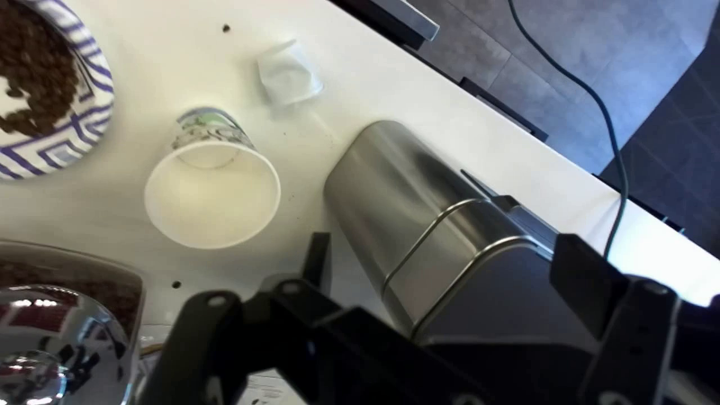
> How far are the spot at pixel (105, 320) and the lid at (500, 298) from each other? [cm] Digits only.
27.7
> How far are the spot at pixel (325, 159) and the spot at pixel (671, 188) from each other? [cm] Digits only.
257.5
> How far are the spot at pixel (127, 79) and the spot at pixel (557, 43) from each other? [cm] Digits only.
156.3
